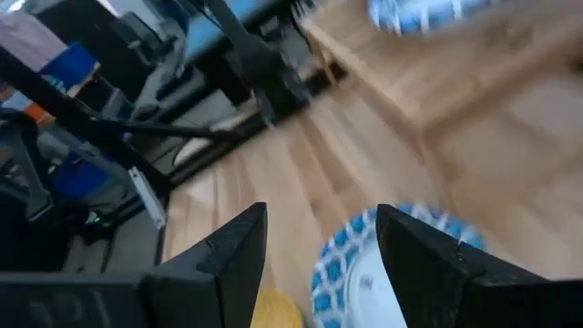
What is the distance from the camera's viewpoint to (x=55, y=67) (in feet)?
7.047

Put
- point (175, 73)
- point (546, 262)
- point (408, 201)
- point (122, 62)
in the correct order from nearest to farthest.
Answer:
point (546, 262)
point (408, 201)
point (175, 73)
point (122, 62)

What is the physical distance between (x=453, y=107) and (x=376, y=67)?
115 mm

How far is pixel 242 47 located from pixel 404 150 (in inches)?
15.37

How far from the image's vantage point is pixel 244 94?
988 mm

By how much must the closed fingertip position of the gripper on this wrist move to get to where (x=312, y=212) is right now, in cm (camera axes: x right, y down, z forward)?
(1.7, 5.6, 36.1)

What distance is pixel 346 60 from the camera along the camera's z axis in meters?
0.370

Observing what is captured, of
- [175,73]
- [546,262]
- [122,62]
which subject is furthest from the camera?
[122,62]

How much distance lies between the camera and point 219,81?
960mm

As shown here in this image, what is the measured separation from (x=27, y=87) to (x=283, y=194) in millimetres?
476

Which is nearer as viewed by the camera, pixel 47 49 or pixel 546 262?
pixel 546 262

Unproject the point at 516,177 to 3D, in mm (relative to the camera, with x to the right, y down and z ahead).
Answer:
(260, 14, 347)

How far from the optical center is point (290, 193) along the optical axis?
0.524 meters

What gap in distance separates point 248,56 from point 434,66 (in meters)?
0.432

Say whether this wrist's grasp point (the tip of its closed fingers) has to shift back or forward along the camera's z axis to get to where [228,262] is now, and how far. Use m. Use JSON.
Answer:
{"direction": "back", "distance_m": 0.045}

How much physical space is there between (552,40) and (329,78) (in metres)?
0.434

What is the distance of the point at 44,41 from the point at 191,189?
2.785m

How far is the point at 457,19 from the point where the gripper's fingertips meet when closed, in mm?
234

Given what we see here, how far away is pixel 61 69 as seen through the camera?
217.0cm

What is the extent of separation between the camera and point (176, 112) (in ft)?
3.202

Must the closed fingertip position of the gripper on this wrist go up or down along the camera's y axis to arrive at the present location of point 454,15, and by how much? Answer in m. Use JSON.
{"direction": "up", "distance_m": 0.144}

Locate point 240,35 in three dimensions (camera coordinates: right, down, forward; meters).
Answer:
(-0.115, -0.269, 0.615)

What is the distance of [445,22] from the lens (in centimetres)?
25.2

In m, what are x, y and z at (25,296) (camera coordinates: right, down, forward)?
(-0.032, 0.016, 0.035)

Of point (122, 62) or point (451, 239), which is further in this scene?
point (122, 62)

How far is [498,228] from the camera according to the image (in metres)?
0.323
